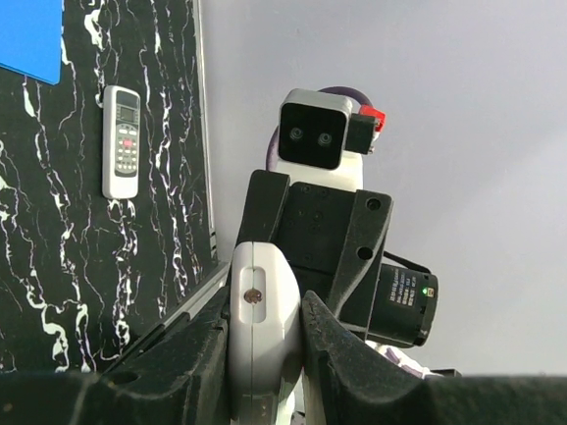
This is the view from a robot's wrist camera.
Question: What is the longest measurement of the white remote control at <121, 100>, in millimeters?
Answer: 133 mm

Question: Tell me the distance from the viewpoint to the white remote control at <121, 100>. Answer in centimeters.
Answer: 50.6 cm

